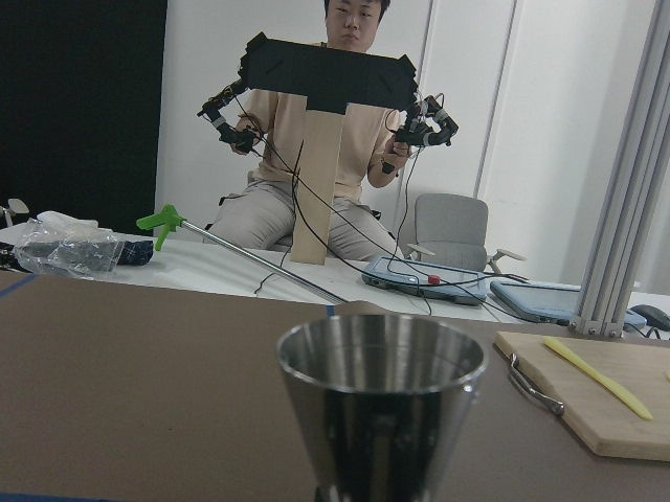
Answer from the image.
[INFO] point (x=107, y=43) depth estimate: 220.1 centimetres
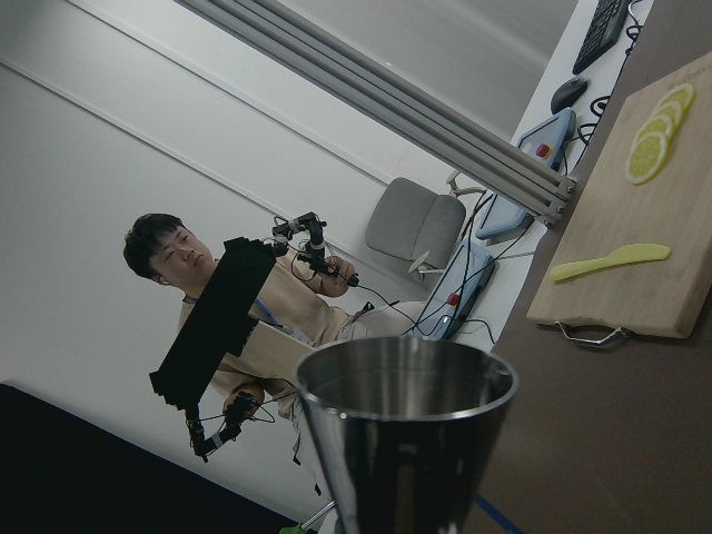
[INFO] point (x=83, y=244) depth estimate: 237.1 centimetres
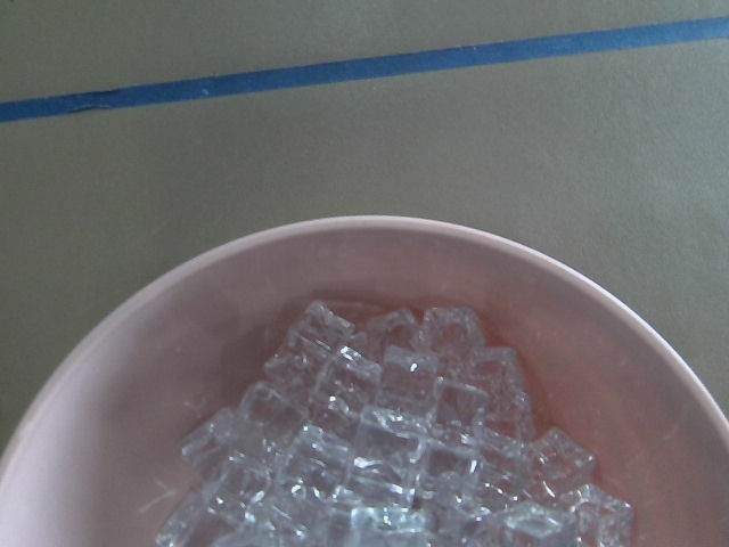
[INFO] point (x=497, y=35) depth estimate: 25.1 centimetres
